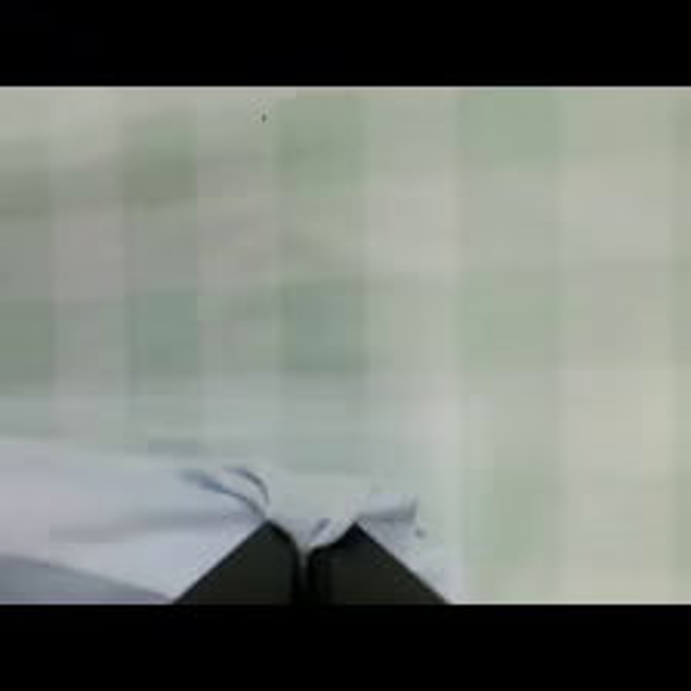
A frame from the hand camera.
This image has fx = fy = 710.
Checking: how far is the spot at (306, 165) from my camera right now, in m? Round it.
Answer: approximately 0.32 meters
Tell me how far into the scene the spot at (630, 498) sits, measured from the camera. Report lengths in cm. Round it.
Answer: approximately 28 centimeters
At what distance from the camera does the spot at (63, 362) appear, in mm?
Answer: approximately 363 millimeters
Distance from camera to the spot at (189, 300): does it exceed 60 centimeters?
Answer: no
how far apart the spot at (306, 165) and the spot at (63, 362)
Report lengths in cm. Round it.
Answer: approximately 16 centimeters
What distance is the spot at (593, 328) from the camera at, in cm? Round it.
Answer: approximately 28 centimeters
